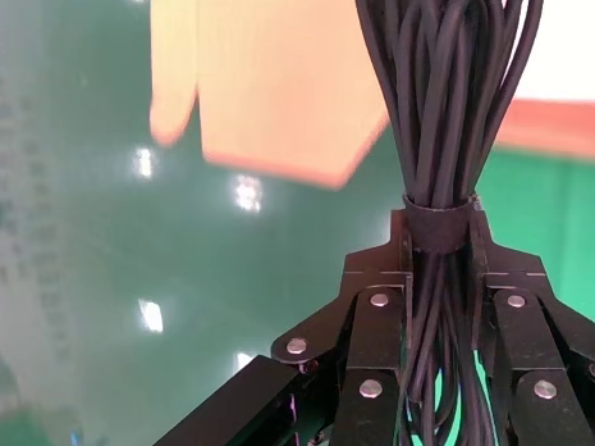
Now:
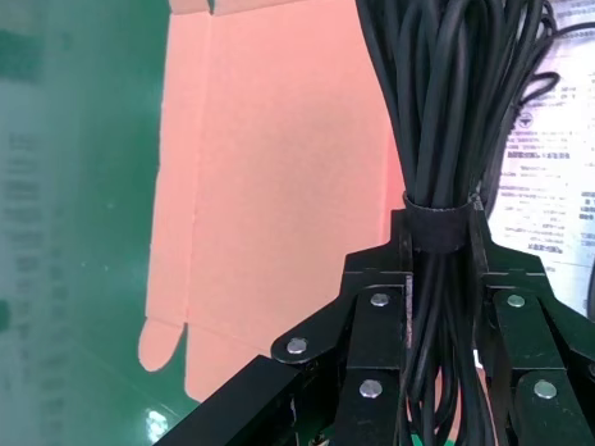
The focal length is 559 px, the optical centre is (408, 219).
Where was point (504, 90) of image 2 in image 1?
on the gripper
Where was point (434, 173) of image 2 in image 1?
on the gripper
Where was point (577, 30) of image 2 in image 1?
out of view
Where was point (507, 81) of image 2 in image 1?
on the gripper
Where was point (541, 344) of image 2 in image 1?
on the gripper
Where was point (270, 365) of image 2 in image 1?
on the gripper
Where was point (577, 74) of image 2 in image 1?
out of view
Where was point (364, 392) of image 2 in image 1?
on the gripper
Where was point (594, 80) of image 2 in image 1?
out of view
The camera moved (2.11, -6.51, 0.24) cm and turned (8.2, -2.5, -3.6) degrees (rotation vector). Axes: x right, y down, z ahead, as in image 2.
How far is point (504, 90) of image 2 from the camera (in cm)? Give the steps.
Same point in image 1: it moves with the camera, so can't triangulate
Estimated depth ≈ 14.4 cm
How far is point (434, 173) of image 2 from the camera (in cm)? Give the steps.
Same point in image 1: it moves with the camera, so can't triangulate
Estimated depth ≈ 14.1 cm
